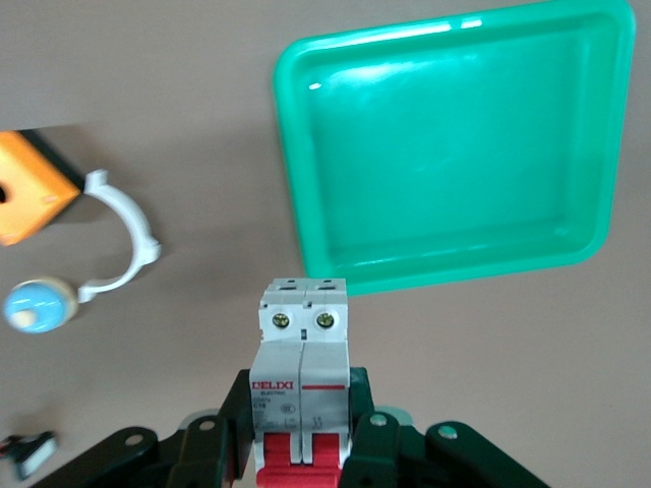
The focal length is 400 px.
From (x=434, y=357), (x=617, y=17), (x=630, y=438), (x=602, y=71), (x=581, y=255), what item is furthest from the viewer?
(x=630, y=438)

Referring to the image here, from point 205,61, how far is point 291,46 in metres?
0.087

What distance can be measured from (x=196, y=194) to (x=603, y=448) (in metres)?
0.675

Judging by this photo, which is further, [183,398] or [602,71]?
[183,398]

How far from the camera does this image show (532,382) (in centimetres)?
53.0

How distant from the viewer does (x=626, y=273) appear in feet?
1.555

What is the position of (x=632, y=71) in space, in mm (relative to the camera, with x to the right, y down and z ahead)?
(303, -174, 390)

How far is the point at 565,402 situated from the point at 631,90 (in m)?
0.405

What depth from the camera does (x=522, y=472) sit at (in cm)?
9.2

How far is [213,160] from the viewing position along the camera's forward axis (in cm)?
40.8

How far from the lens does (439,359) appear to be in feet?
1.672

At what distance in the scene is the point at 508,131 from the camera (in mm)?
406

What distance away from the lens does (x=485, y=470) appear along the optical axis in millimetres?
92

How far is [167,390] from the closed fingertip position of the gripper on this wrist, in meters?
0.422

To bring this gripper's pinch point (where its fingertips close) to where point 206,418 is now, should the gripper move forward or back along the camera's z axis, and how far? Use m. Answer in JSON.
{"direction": "back", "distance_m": 0.046}

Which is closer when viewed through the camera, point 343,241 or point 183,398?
point 343,241

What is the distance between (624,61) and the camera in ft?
1.189

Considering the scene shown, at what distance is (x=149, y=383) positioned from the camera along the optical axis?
0.506 meters

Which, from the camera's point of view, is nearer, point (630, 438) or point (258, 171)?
point (258, 171)

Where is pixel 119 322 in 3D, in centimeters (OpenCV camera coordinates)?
(-25.2, 9.3, 47.3)

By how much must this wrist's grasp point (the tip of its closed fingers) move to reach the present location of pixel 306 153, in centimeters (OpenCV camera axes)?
(-1.0, -15.2, 22.9)

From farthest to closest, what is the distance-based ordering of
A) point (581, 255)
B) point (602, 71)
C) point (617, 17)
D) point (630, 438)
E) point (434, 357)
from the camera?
point (630, 438) > point (434, 357) > point (581, 255) > point (602, 71) > point (617, 17)

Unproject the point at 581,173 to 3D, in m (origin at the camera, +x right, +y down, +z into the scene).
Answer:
(0.273, -0.078, 0.420)

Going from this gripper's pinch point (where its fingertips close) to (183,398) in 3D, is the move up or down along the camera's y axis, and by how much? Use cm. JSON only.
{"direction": "down", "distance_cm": 14.2}

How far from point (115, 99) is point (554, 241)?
19.34 inches

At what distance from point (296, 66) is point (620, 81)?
30.6cm

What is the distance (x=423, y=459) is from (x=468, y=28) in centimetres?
35.9
